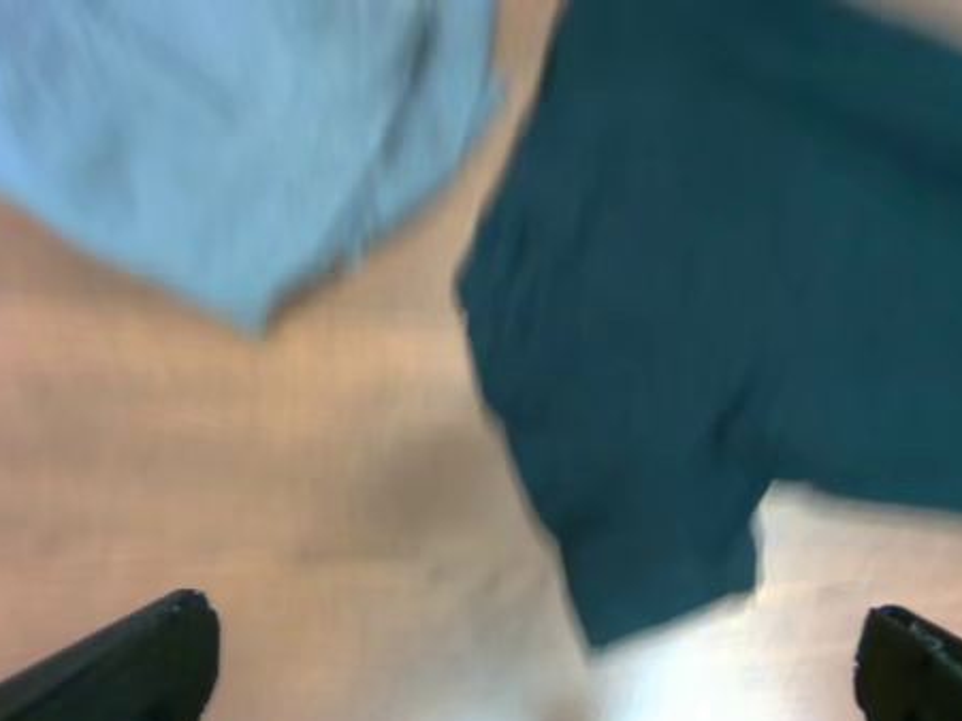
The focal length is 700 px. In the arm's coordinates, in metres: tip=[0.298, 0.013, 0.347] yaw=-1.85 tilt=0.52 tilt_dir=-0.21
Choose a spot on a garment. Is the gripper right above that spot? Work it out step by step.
Garment: at (220, 135)
Going straight down, the gripper lands at: (562, 471)
Error right in the picture ≈ -0.179 m
Error up in the picture ≈ 0.181 m
Picture right, in the arm's axes = (cos(yaw), sin(yaw)) = (cos(-1.85), sin(-1.85)) = (-0.276, -0.961)
Picture up, in the arm's axes = (-sin(yaw), cos(yaw)) = (0.961, -0.276)
Move = error right × picture right + error up × picture up = -0.179 × (-0.276, -0.961) + 0.181 × (0.961, -0.276) = (0.223, 0.122) m
Target = tip + move = (0.298, 0.013) + (0.223, 0.122) = (0.521, 0.135) m
Distance to move = √(0.223² + 0.122²) = 0.254 m
Lined up (within 0.02 m)? 0.254 ≥ 0.02, so no
